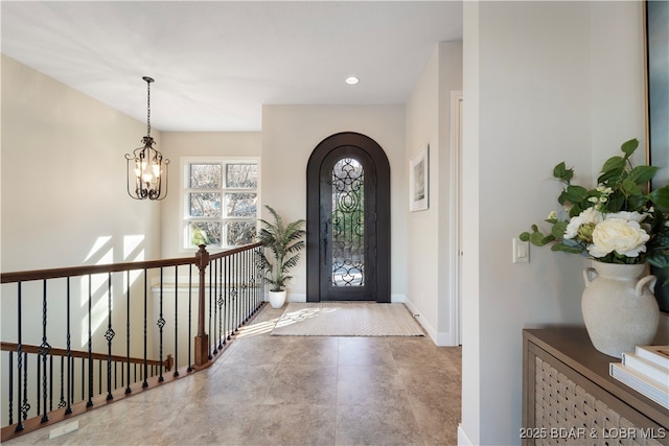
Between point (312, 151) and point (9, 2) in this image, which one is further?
point (312, 151)

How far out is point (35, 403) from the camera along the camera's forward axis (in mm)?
3027

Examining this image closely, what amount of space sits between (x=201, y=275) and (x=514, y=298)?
7.41 ft

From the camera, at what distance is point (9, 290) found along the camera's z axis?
275 centimetres

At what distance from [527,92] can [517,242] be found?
0.67m

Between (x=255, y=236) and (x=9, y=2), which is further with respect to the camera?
(x=255, y=236)

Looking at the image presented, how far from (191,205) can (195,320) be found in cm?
211

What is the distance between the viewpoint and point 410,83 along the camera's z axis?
11.4ft

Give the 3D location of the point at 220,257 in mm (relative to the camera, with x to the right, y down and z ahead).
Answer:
(-1104, 333, 2736)

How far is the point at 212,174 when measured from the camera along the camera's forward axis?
17.7 feet

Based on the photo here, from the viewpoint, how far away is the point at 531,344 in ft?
3.84

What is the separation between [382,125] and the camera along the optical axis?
163 inches

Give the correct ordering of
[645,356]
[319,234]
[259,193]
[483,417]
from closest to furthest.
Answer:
[645,356] < [483,417] < [319,234] < [259,193]

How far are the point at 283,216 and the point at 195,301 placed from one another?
2.38 meters

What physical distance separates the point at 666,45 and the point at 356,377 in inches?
91.9

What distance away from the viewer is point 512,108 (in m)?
1.26

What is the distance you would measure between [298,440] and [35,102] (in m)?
4.23

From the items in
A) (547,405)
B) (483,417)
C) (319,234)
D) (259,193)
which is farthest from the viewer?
(259,193)

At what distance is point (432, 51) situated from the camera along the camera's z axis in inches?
111

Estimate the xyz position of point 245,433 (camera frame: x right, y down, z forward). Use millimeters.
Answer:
(-497, 1175, 1579)

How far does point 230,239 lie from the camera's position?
5.36 m

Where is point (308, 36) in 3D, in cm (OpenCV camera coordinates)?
(-23, -167, 254)

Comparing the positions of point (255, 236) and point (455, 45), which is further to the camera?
point (255, 236)
